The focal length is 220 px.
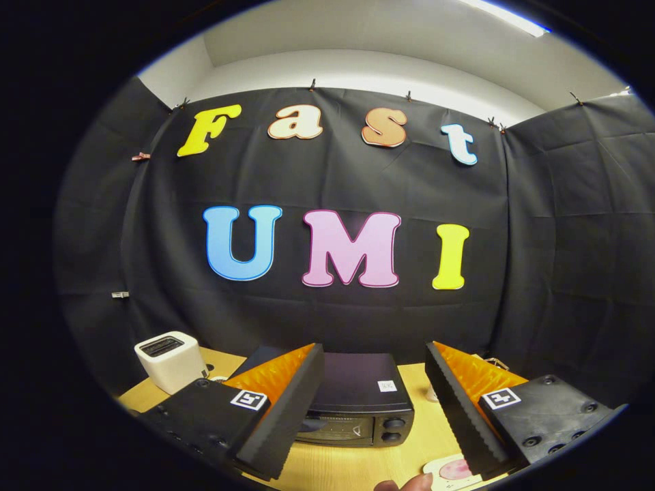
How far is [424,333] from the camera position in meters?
0.781

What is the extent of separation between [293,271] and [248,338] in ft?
1.221

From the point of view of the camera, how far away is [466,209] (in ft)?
2.700

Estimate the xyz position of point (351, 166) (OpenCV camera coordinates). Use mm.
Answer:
(83, -358, 834)

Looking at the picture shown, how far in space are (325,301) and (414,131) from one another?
935 mm

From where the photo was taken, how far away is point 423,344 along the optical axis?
0.776m

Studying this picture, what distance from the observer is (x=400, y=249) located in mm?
809

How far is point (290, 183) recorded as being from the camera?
2.730ft

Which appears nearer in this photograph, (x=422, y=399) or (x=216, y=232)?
(x=422, y=399)

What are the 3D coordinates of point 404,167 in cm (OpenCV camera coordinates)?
(30.3, -37.9, 84.0)

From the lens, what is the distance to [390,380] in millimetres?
327

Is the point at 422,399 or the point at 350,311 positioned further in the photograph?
the point at 350,311

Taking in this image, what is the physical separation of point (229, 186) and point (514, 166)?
135.0 centimetres

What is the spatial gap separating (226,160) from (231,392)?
3.277 ft

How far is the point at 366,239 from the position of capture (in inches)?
32.01

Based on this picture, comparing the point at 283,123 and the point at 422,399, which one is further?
the point at 283,123

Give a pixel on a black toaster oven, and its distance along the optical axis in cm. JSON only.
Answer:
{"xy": [358, 403], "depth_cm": 26.3}

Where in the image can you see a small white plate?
(435,468)

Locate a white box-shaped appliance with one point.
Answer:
(170, 360)

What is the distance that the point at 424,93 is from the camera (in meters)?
0.924
